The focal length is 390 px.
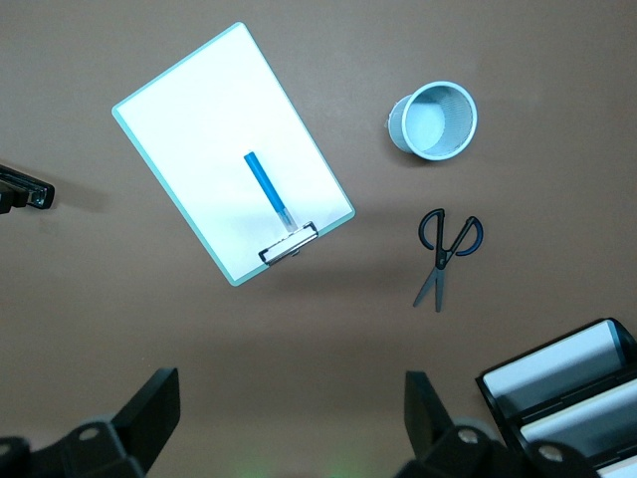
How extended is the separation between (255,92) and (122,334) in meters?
0.43

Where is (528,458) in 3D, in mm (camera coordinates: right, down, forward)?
(53, 56, 98)

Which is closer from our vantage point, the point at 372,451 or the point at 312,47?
the point at 312,47

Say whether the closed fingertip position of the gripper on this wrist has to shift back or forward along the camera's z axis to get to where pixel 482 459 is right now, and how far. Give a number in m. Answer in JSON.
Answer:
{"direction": "back", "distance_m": 0.069}

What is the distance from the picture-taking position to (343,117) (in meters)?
0.55

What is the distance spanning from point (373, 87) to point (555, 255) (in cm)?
38.0

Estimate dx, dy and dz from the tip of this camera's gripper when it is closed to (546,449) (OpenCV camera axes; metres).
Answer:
(0.068, -0.007, -0.067)

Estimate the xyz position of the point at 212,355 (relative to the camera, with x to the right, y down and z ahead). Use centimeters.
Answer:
(-17.6, 18.6, 62.5)

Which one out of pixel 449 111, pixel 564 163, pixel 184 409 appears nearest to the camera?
pixel 449 111

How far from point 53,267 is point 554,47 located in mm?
800

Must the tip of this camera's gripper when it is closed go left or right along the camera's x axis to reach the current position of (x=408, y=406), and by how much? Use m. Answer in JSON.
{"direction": "right", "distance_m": 0.043}

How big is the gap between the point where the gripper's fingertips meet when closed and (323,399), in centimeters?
52.5

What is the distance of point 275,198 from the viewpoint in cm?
55.5

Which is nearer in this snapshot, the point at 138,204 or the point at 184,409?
the point at 138,204

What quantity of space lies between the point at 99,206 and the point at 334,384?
0.46 metres

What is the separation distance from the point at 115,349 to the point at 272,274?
28.7 centimetres

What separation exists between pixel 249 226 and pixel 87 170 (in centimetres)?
24.8

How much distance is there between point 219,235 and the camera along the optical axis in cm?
57.9

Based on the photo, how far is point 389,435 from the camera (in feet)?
2.17

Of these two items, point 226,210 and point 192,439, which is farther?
point 192,439

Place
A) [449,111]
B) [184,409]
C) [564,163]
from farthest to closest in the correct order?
[184,409] > [564,163] > [449,111]

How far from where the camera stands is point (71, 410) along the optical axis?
2.113ft

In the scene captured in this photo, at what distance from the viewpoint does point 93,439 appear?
0.330 ft

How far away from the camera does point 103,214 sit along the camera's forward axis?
1.876 ft

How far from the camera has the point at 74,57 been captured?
52.3 cm

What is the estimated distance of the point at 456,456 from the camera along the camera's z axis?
0.314ft

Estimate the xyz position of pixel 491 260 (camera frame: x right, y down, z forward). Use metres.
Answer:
(0.264, 0.030, 0.595)
